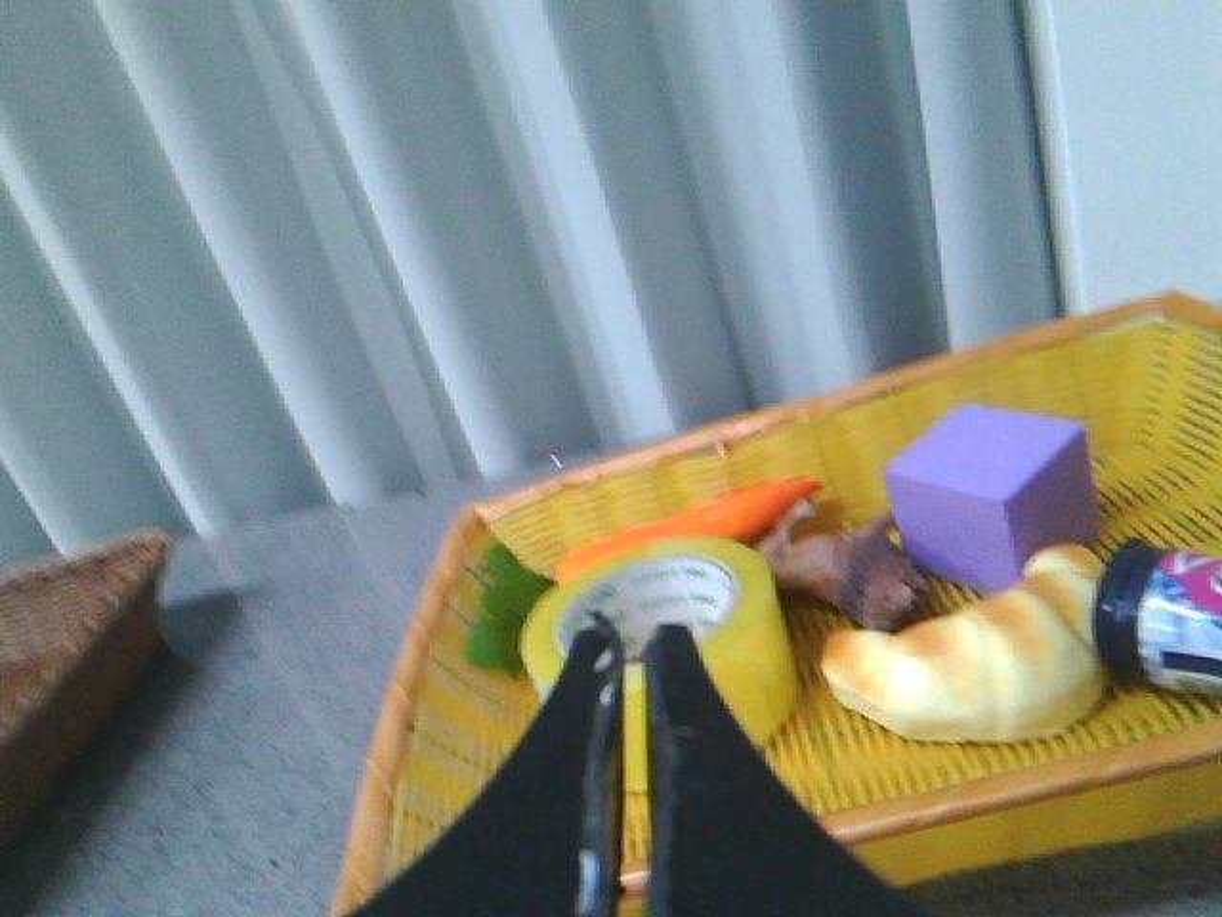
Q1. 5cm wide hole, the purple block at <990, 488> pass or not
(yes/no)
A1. No

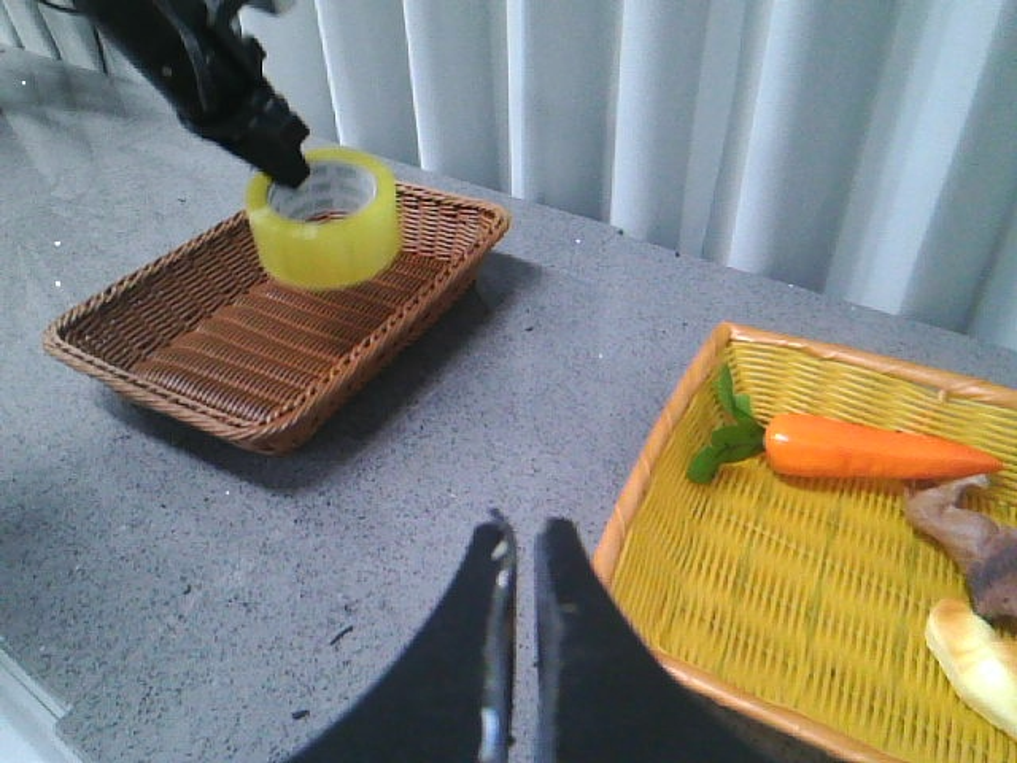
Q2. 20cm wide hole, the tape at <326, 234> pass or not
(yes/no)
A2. Yes

